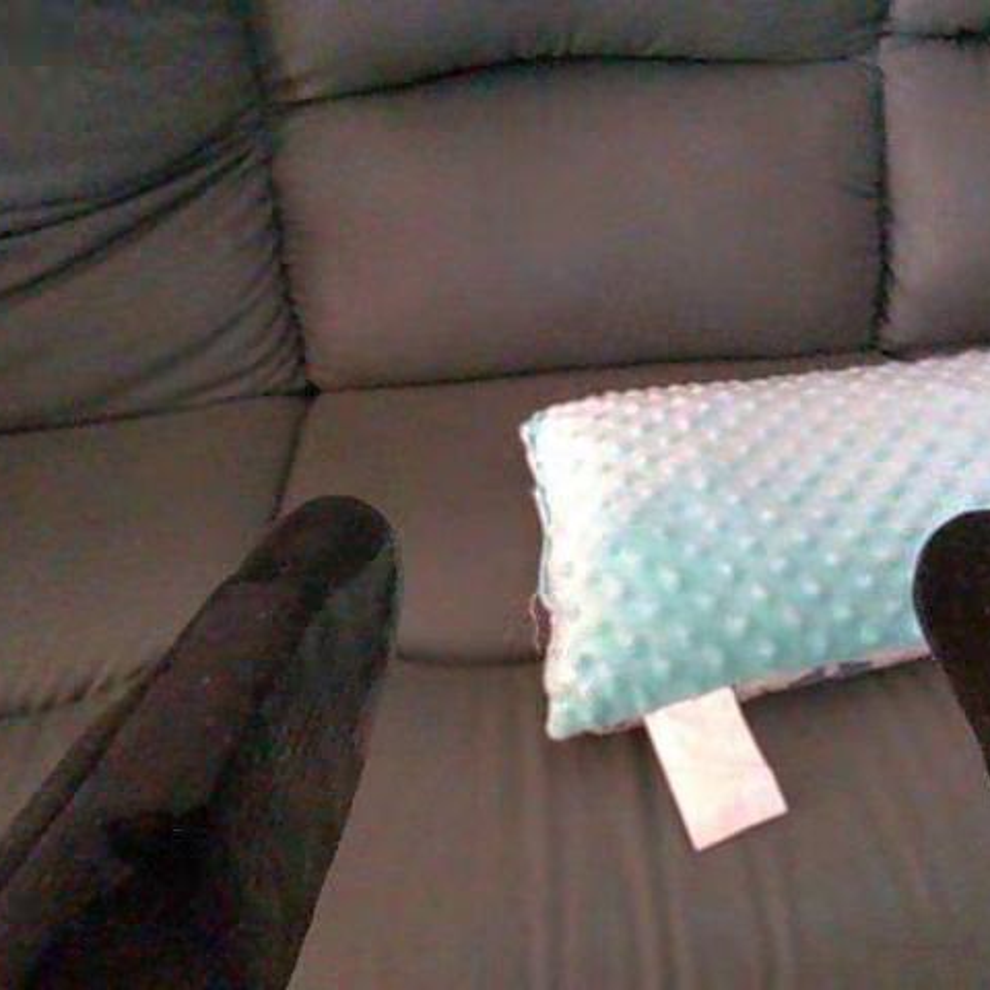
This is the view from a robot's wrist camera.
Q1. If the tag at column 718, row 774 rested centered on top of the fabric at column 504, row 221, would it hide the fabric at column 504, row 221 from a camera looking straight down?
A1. no

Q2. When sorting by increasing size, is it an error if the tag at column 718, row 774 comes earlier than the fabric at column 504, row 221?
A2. no

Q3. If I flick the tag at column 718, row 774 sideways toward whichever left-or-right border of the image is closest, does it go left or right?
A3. right

